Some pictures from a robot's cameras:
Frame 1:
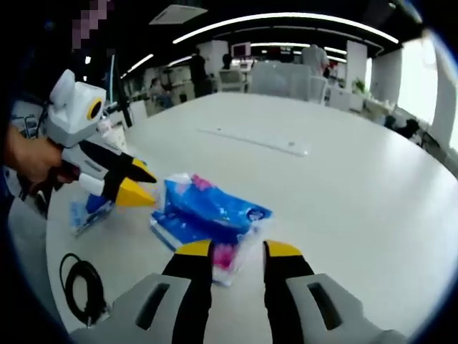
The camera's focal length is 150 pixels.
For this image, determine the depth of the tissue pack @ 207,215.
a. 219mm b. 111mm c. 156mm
c
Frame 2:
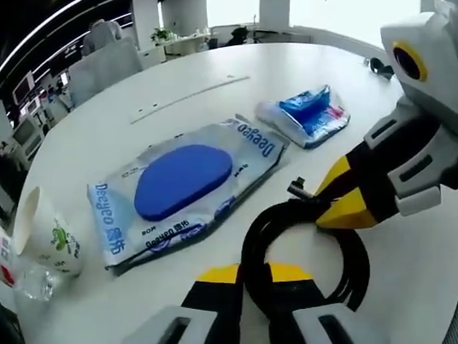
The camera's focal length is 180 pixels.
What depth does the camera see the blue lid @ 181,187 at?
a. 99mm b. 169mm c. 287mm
b
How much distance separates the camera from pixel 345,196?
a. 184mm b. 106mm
b
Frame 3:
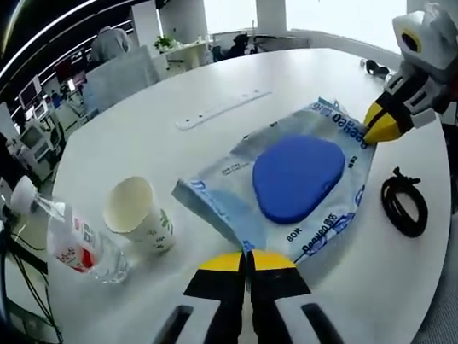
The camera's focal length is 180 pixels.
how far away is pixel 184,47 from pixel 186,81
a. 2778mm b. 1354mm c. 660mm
a
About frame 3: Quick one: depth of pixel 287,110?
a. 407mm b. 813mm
a
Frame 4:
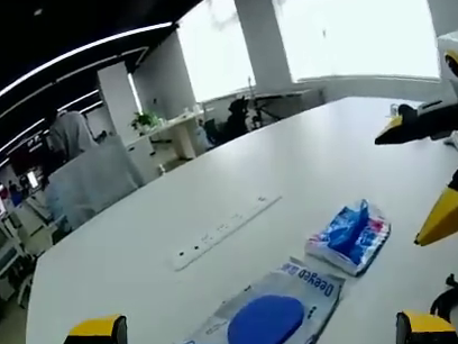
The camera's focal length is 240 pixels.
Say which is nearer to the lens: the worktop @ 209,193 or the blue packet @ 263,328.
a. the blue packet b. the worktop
a
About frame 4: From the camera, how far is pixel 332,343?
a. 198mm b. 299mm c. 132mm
a
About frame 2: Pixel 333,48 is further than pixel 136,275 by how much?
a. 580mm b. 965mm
b
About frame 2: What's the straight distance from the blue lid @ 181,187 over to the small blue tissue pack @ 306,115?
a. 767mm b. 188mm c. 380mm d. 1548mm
b
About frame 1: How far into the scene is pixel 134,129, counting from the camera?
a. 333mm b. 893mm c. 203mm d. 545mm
d
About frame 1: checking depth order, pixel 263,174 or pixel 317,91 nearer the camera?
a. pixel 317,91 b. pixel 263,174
b
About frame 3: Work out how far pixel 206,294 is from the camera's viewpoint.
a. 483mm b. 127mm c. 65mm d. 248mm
c
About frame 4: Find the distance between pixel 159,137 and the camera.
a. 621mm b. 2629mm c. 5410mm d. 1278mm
c
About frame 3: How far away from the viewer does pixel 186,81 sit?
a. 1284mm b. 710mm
b
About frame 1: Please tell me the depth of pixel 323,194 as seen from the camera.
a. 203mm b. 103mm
a
